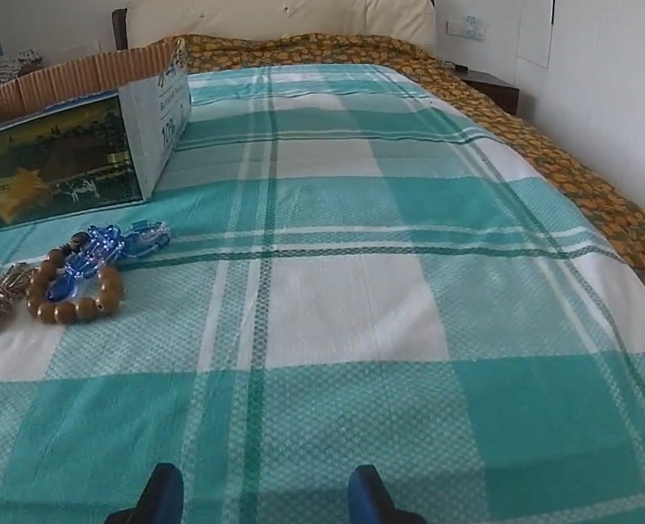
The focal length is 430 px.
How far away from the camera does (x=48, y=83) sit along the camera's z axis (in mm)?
378

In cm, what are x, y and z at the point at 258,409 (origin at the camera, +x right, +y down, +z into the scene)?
(-2.3, 5.2, 14.6)

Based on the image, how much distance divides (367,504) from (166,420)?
0.281 ft

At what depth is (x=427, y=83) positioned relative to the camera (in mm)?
1846

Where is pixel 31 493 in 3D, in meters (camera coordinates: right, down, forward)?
(-0.102, 0.077, 0.110)

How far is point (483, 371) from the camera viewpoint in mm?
163

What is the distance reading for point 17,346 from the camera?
6.67 inches

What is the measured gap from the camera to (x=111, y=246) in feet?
0.697

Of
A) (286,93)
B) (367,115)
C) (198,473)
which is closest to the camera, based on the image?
(198,473)

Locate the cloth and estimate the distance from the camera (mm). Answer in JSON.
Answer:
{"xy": [412, 309], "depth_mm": 192}

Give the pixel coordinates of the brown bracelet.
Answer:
[75,298]

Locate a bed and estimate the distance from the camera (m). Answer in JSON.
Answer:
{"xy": [412, 56], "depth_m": 2.089}

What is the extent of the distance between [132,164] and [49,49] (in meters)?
2.620

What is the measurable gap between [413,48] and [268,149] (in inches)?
84.73

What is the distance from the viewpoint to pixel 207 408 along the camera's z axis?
0.477 ft

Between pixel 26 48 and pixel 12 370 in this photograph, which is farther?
pixel 26 48

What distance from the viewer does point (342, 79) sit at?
59.9cm

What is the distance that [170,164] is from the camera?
33.4 cm

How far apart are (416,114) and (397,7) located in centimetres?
211.0

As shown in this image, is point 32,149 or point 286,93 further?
point 286,93
